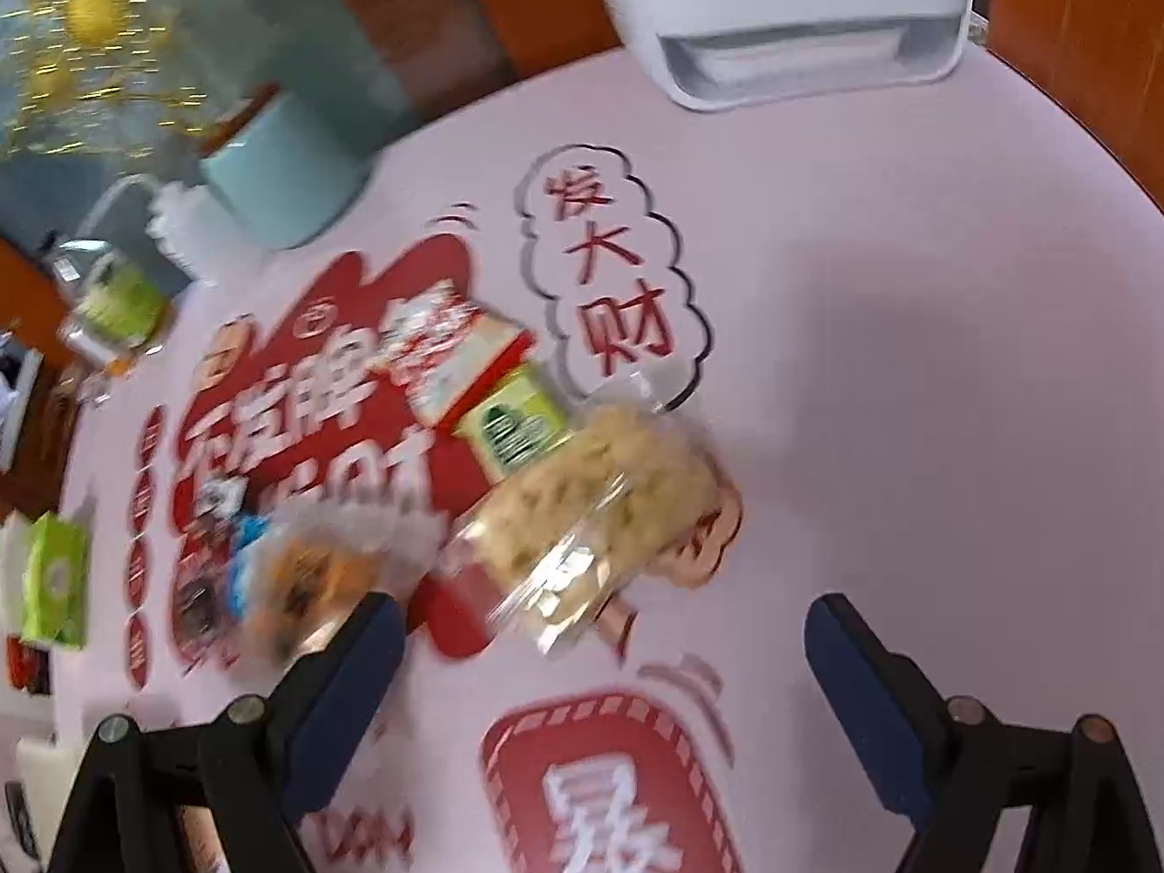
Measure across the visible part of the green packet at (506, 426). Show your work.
Actual size ≈ 4.2 cm
Endpoints: (474, 451), (550, 395)
Apparent size = √((550 - 474)² + (451 - 395)²) = 94 px
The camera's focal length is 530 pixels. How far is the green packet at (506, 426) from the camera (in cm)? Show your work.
Depth = focal length · actual size / apparent size = 530 · 4.2 / 94 = 23.7 cm
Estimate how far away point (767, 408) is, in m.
0.224
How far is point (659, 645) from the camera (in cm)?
20.0
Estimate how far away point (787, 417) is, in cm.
22.0
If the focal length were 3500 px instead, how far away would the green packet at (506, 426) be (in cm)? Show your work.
Depth = focal length · actual size / apparent size = 3500 · 4.2 / 94 = 156.4 cm
